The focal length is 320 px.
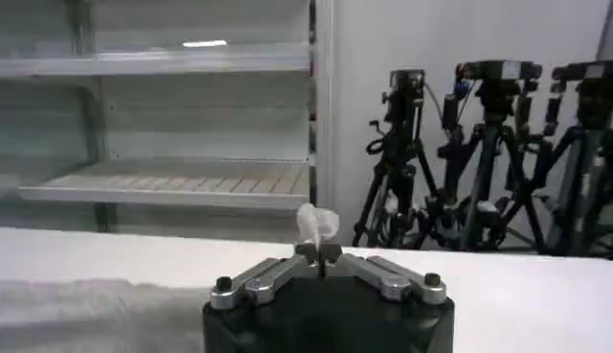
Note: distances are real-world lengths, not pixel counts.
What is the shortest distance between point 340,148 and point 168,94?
2.325 ft

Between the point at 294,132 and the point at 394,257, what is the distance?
82.0 cm

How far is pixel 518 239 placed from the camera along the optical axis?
116.9cm

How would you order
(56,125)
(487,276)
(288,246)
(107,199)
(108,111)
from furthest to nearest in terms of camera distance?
(108,111)
(56,125)
(107,199)
(288,246)
(487,276)

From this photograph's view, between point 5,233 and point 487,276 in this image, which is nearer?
point 487,276

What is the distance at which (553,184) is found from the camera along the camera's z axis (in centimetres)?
123.7

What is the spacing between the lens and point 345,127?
1310 mm

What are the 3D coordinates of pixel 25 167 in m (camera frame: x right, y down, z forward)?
(-0.911, -0.048, 1.002)

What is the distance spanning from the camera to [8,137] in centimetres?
95.0

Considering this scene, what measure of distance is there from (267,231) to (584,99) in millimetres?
1103

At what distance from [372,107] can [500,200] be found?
0.579 m

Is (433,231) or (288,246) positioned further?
(433,231)

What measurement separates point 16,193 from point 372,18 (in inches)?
52.98

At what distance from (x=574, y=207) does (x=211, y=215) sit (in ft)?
4.017

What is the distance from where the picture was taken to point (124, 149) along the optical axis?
1293 mm

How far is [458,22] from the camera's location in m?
1.199

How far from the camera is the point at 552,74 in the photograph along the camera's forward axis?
1.001m

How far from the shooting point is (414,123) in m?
0.766

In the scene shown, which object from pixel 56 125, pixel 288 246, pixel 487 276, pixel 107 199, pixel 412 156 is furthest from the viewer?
pixel 56 125

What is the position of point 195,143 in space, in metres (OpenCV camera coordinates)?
(-0.453, -0.154, 1.252)

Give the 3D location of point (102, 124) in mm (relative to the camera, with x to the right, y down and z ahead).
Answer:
(-844, -235, 1272)

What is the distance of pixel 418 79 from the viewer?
29.93 inches

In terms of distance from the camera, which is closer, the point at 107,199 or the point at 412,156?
the point at 412,156
